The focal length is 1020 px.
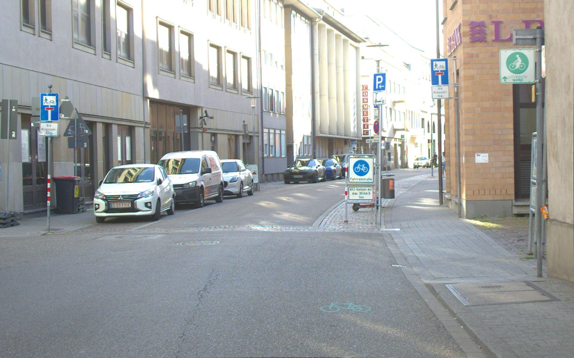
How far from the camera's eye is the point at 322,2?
77703 mm

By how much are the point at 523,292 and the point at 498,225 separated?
11038 mm

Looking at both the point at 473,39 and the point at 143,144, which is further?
the point at 143,144

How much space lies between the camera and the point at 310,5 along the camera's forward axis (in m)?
69.0

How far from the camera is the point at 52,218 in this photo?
26522 mm

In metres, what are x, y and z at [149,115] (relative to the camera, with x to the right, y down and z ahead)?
(-5.11, -2.26, 38.55)

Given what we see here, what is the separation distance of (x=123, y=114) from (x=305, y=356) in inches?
1095

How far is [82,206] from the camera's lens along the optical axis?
94.6 ft

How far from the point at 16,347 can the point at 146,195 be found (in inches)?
691

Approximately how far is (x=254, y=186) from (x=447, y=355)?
31.7 m

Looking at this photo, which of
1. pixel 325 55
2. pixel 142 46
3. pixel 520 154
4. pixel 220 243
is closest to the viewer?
pixel 220 243

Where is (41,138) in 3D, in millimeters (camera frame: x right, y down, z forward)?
(-6593, -979, 27691)

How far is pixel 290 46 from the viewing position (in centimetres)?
6421

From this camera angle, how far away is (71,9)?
29.8 meters

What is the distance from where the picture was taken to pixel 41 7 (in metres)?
27.5

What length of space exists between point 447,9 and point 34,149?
40.7ft

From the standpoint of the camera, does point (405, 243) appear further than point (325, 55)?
No

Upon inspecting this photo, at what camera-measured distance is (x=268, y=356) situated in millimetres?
7915

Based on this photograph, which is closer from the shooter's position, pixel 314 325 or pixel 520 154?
pixel 314 325

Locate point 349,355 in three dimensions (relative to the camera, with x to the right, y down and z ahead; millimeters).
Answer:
(502, 1408, 8045)

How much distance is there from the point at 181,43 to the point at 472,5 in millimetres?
21434

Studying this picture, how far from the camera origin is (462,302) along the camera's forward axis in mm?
10540

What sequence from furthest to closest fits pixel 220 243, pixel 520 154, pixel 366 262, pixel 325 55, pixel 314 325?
pixel 325 55 > pixel 520 154 > pixel 220 243 > pixel 366 262 > pixel 314 325
